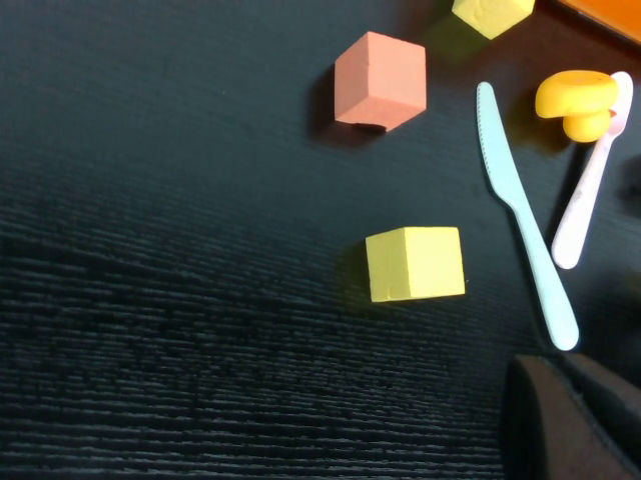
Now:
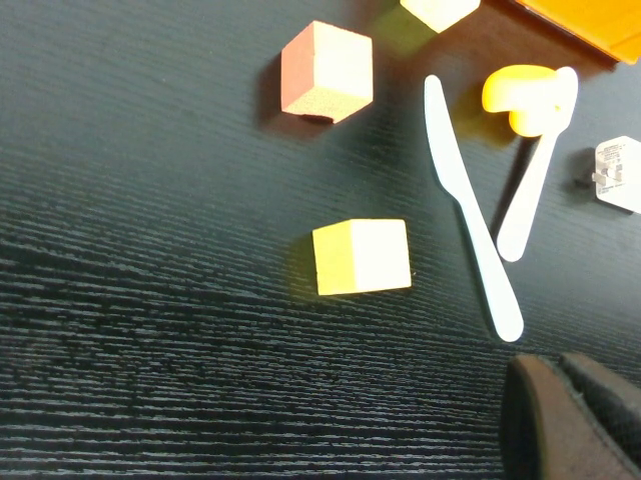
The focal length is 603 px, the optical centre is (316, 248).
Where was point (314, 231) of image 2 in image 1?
[367, 239]
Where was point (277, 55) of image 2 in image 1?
[331, 67]
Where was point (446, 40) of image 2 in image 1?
[498, 47]
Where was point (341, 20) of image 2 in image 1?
[393, 30]
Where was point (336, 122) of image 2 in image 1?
[388, 130]
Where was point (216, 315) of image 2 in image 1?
[273, 321]
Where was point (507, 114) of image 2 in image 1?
[561, 120]
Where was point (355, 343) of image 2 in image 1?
[408, 350]
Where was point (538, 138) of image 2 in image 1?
[593, 144]
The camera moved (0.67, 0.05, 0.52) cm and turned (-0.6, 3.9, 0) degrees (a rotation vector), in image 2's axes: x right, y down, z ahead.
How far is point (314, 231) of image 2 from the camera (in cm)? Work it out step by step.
In image 1: (367, 239)
Lens distortion: small
Without the rotation = (367, 239) rotated by (0.6, -3.9, 0) degrees = (326, 233)
Parallax in x = 326 - 314 = 12 px
Pixels from centre = 326 - 316 = 10 px
Depth = (focal length * move right - pixels from centre * move ahead) / parallax = (603 * 0.67 - 10 * 0.52) / 12 = (404.01 - 5.2) / 12 = 398.81 / 12 = 33.2 cm
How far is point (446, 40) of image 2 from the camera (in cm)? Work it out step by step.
In image 1: (498, 47)
Lens distortion: small
Without the rotation = (498, 47) rotated by (0.6, -3.9, 0) degrees = (455, 44)
Parallax in x = 455 - 446 = 9 px, too small to triangulate
Estimated depth: about 43.0 cm
